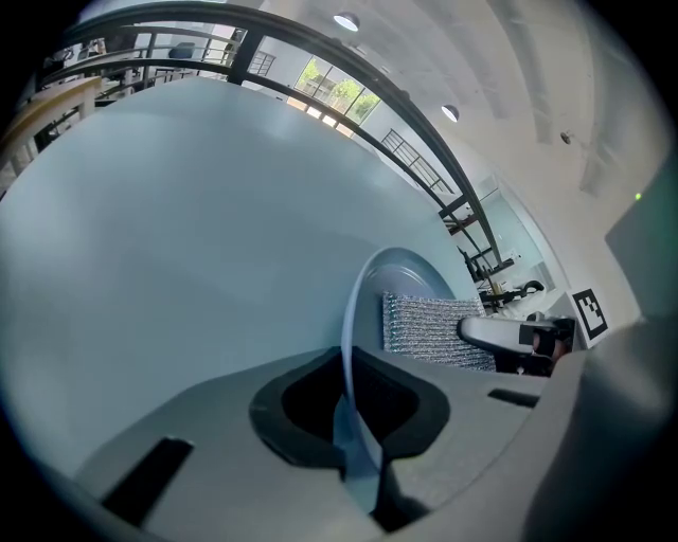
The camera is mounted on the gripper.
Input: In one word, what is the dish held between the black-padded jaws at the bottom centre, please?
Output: Plate
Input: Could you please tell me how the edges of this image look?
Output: Dark, with a rounded fisheye border
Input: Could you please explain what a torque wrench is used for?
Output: It is used to tighten a bolt or nut to a specific torque.
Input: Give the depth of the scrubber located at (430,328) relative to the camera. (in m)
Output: 0.143 m
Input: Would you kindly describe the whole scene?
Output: A grey gripper with black pads holds a thin, bluish plate above a smooth, pale surface, while a second gripper on the right holds a textured grey cloth or sponge against it. Behind them are dark metal railings, a window with greenery outside, and a white ceiling with hanging lamps.
